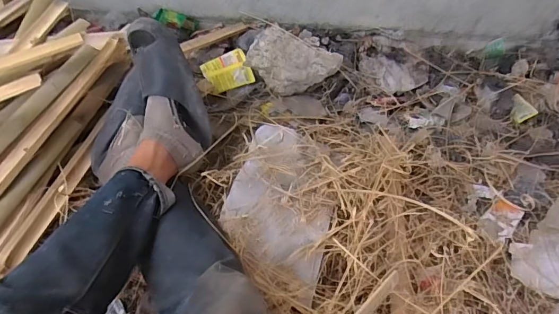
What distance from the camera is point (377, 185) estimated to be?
0.804 metres

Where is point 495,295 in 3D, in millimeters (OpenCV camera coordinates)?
(406, 259, 780)

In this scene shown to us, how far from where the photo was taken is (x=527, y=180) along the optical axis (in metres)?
0.991

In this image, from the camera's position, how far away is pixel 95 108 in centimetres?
85.3

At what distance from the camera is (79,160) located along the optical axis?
816 millimetres

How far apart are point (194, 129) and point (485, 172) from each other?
2.221 feet

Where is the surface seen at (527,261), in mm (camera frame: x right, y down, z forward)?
(503, 212, 842)

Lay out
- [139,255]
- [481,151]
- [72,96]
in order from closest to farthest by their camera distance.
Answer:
[139,255] < [72,96] < [481,151]

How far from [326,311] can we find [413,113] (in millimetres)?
621

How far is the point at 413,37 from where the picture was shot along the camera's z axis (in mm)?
1251

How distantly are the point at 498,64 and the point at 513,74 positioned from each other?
0.170 ft

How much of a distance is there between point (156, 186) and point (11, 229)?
10.78 inches

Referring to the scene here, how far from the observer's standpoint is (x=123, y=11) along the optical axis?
3.666 ft

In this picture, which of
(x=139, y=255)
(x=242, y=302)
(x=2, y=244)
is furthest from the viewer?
(x=2, y=244)

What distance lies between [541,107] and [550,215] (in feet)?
1.307

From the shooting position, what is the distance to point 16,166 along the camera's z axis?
0.727 meters

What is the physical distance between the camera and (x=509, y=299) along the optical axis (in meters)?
0.782

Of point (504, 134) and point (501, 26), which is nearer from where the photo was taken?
point (504, 134)

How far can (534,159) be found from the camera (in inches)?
41.70

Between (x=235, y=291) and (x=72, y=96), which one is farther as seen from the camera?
(x=72, y=96)

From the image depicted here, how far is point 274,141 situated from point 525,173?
0.632 m

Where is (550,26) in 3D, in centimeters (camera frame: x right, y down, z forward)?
(81.5, -39.1, 124.8)

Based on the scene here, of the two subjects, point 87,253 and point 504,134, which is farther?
point 504,134
